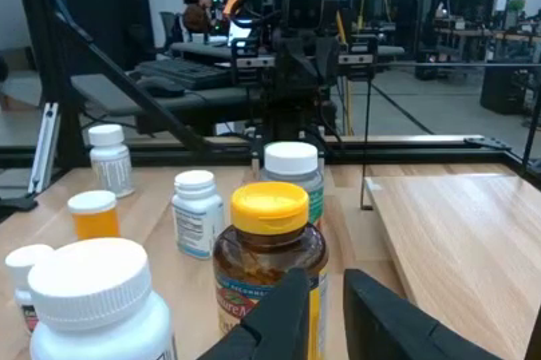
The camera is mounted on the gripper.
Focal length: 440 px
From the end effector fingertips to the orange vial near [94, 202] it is 37.7 cm.
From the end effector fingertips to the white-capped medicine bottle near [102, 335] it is 12.8 cm.
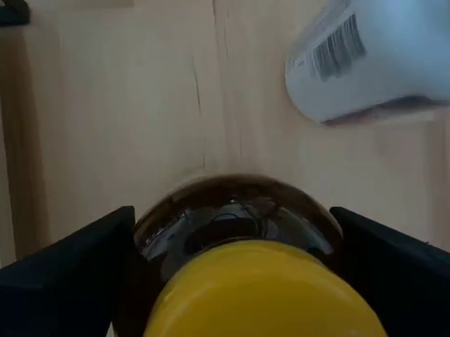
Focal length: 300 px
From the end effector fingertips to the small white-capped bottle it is 7.6 cm.
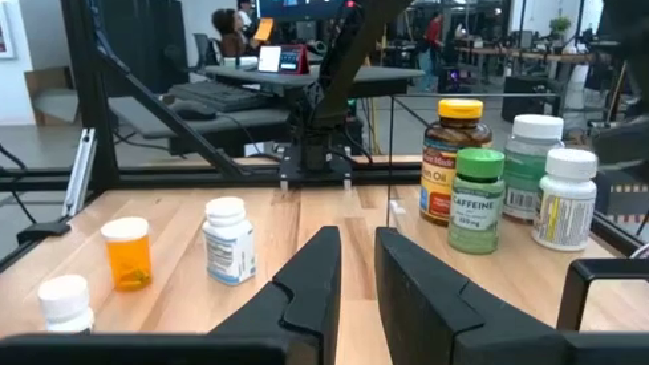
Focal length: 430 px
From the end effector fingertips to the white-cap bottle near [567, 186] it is 37.4 cm.
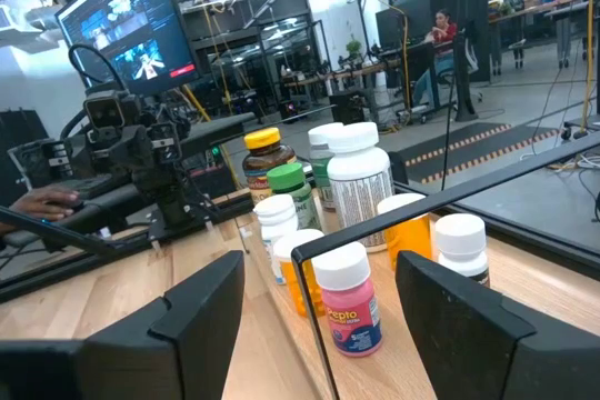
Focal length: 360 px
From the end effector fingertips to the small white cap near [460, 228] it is 18.5 cm.
